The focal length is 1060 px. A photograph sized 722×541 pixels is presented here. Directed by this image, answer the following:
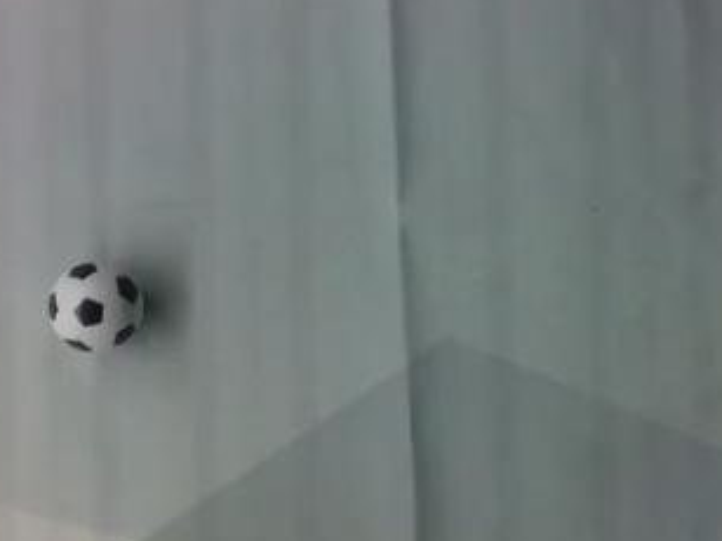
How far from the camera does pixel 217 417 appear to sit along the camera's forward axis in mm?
420

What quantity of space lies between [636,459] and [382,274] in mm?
126

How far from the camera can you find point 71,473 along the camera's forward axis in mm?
416

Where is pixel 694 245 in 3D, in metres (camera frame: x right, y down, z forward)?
(0.134, -0.010, 0.435)

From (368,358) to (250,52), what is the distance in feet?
0.430

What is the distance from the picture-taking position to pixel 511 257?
43.0 centimetres

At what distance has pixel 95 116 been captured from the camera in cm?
42.0

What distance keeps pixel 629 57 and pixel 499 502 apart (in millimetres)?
186

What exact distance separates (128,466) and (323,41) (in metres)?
0.187

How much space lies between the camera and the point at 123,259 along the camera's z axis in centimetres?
41.9

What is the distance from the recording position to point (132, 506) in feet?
1.368

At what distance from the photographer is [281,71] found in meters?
0.425

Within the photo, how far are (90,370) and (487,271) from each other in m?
0.164

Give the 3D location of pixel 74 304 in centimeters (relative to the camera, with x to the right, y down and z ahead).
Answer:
(-10.6, 1.3, 38.6)

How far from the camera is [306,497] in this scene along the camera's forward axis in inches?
16.60

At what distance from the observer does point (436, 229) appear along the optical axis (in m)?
0.428

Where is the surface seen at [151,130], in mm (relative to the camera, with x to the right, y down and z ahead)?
(-83, -56, 421)

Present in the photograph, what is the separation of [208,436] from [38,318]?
0.269 feet
